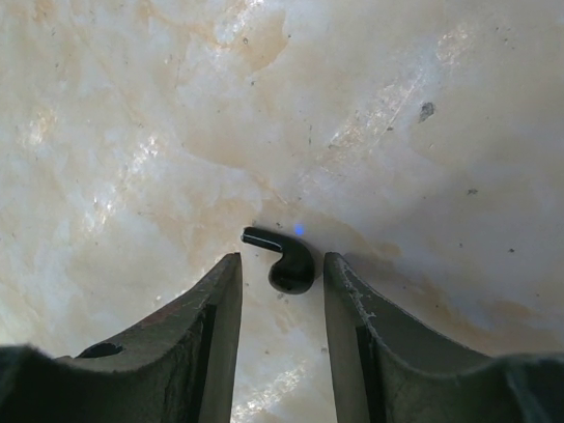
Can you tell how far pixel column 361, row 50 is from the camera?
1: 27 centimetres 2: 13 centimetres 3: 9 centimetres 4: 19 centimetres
2

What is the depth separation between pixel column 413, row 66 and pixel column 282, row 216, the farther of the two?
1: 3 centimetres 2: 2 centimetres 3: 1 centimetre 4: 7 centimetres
1

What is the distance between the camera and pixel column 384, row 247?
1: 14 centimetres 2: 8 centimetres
1

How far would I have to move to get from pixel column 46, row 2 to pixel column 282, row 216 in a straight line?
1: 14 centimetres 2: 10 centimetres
1

